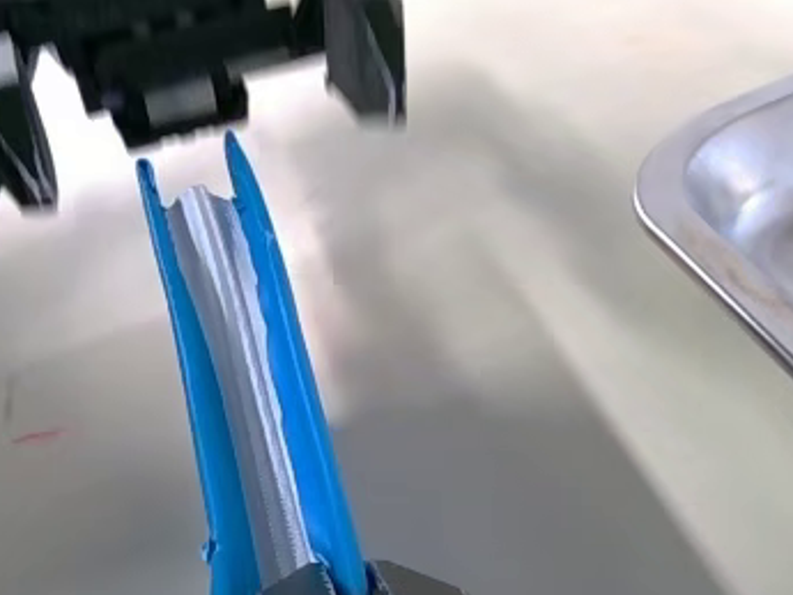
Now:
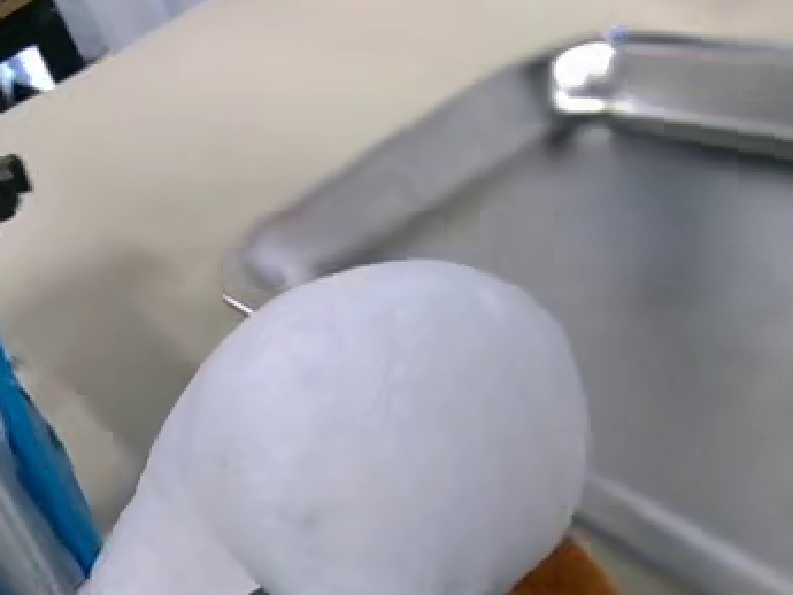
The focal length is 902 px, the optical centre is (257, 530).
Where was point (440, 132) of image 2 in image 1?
out of view
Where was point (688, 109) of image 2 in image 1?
out of view
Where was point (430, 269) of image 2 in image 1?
moved
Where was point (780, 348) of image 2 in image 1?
out of view
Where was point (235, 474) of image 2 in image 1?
moved
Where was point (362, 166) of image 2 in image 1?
out of view
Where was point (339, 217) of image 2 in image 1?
out of view
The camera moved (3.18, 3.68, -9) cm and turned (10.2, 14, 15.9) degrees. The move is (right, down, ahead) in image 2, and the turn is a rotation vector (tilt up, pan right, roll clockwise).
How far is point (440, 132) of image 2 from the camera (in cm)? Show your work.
In image 1: out of view, so can't triangulate
Estimated depth ≈ 37.7 cm
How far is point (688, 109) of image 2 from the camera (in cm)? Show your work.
In image 1: out of view, so can't triangulate
Estimated depth ≈ 35.5 cm
